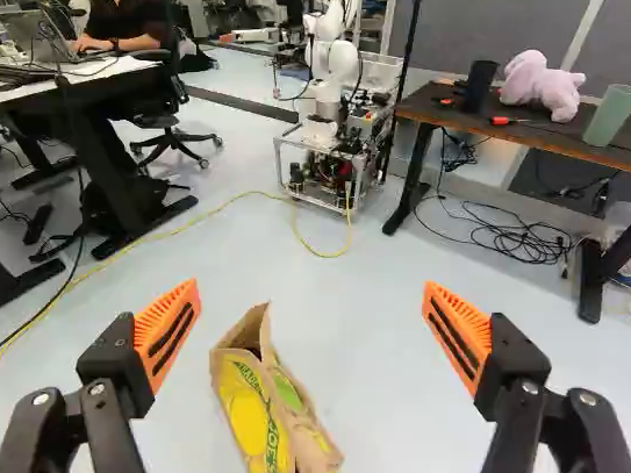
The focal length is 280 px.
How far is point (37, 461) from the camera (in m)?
0.081
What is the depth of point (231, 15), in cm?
602.5
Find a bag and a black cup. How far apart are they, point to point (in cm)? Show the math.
Bag: at (272, 416), depth: about 64.2 cm
Black cup: at (481, 86), depth: about 97.3 cm
Gap across the image: about 116.3 cm
Depth gap = 97.3 - 64.2 = 33.1 cm
Distance = sqrt(gap across the image^2 + depth gap^2) = sqrt(116.3^2 + 33.1^2) = 120.9 cm
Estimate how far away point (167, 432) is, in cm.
81.0
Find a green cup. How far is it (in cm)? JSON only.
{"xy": [614, 114], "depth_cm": 77.8}
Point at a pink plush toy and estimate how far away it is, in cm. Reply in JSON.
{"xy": [544, 84], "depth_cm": 95.8}
